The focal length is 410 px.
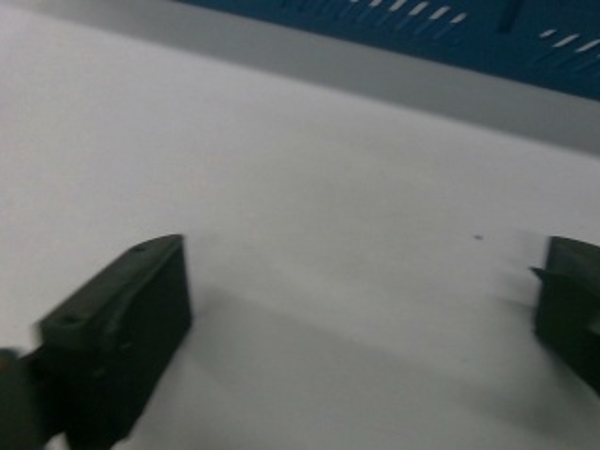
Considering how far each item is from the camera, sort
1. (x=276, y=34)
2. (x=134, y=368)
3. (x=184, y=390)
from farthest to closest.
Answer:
(x=276, y=34) → (x=184, y=390) → (x=134, y=368)

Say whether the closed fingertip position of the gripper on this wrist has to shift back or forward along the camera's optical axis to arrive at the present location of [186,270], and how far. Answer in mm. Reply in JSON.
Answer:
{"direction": "back", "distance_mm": 24}

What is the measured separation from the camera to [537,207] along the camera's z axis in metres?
0.113

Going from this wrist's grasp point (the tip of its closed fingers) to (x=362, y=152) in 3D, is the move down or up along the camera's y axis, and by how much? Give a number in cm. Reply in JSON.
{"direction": "up", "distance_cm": 2.8}

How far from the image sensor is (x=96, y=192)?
121 mm

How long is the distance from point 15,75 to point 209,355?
116 mm

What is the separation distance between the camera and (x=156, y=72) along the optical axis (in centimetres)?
13.6

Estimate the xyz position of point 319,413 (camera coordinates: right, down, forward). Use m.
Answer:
(0.005, 0.045, 0.098)

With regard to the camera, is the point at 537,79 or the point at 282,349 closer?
the point at 282,349

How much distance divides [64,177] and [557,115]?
151 mm

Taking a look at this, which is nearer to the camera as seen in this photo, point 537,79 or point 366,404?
point 366,404

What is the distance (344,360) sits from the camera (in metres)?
0.102

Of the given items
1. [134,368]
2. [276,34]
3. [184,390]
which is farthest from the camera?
[276,34]

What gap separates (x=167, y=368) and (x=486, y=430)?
2.94 inches

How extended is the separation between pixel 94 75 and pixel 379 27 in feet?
0.311

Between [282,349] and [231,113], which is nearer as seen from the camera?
[282,349]

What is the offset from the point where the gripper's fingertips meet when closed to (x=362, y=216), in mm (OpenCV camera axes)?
(3, -9, 4)

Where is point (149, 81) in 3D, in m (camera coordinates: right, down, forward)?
(-0.049, -0.047, 0.135)

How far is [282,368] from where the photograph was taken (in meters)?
0.102

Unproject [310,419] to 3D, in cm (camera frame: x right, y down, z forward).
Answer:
(0.3, 4.7, 9.8)

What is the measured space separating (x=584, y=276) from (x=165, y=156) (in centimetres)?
10.9

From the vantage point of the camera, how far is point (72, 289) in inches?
4.34

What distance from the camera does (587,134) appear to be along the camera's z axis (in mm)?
121

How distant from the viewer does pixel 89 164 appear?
0.123 meters

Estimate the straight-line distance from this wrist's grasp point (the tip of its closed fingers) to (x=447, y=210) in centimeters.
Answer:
2.9

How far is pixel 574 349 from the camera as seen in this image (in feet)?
0.242

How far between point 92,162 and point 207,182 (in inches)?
1.35
